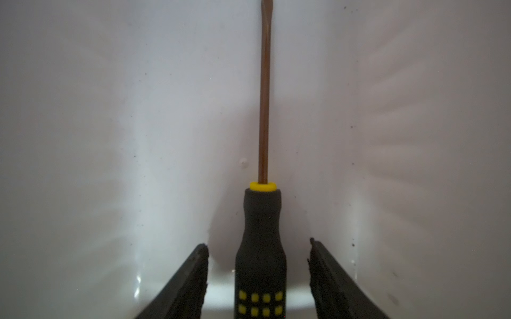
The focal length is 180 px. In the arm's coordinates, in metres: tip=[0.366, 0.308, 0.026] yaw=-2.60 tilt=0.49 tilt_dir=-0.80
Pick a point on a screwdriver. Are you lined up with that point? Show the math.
Screwdriver: pixel (261, 264)
Spot straight below the gripper: (255, 258)
Offset right in the image: about 0.004 m
Offset up in the image: about 0.002 m
Image right, in the arm's axes = (cos(yaw), sin(yaw)) = (cos(-2.60), sin(-2.60)) = (-0.857, -0.516)
Image up, in the arm's axes = (-sin(yaw), cos(yaw)) = (0.516, -0.857)
Move = offset right * image right + offset up * image up = 0.004 * (-0.857, -0.516) + 0.002 * (0.516, -0.857) = (-0.002, -0.004) m
New position = tip + move = (0.366, 0.308) + (-0.002, -0.004) = (0.364, 0.304) m
Distance to move = sqrt((-0.002)^2 + (-0.004)^2) = 0.004 m
Lined up (within 0.02 m)? 0.004 < 0.02, so yes
